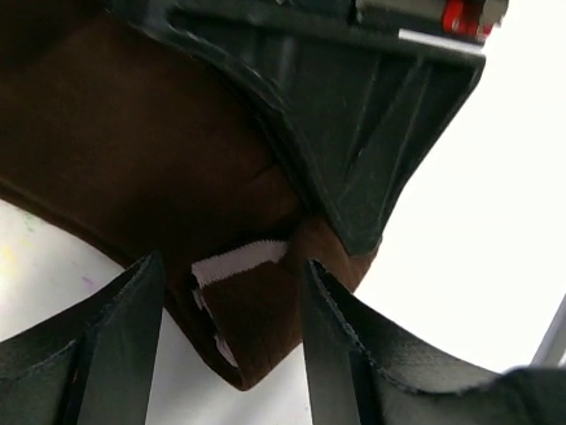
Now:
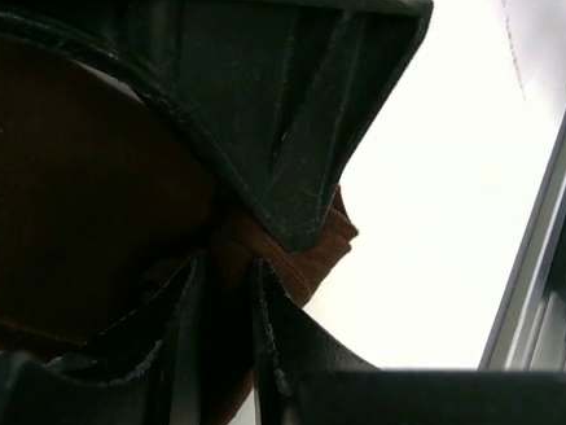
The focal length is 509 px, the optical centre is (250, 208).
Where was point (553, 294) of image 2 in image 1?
out of view
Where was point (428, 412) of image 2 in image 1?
on the gripper
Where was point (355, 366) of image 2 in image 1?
on the gripper
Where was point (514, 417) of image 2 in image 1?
on the gripper
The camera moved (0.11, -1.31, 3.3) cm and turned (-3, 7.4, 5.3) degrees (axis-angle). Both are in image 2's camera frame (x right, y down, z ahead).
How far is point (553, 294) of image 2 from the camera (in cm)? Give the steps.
Match in image 1: out of view, so can't triangulate
Estimated depth ≈ 28.3 cm
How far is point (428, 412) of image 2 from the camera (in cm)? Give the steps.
Match in image 1: it moves with the camera, so can't triangulate
Estimated depth ≈ 3.1 cm
